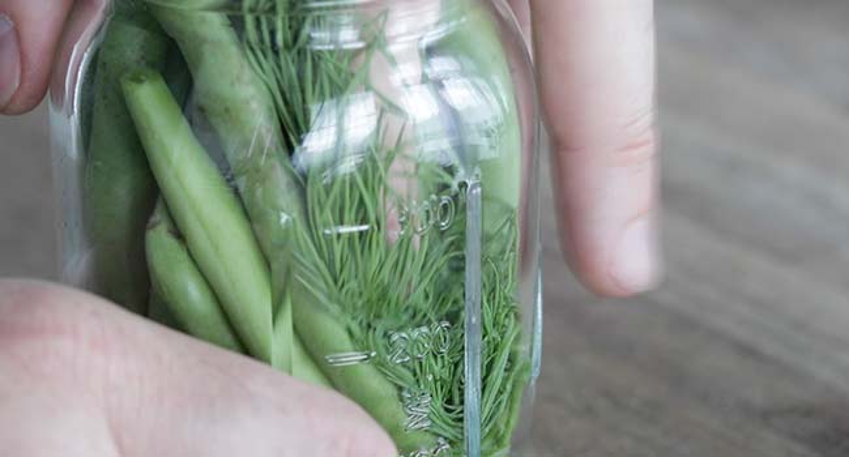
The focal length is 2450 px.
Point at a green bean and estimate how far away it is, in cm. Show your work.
Pixel: (203, 209)
Edge pixels: (137, 71), (271, 358)
Size in pixels = √((271 − 137)² + (358 − 71)²) = 317 px
Actual size ≈ 5.3 cm
Depth = focal length × actual size / size in pixels = 2450 × 5.3 / 317 = 41.0 cm
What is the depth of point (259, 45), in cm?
40.4
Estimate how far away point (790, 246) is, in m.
0.58
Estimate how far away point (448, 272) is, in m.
0.42
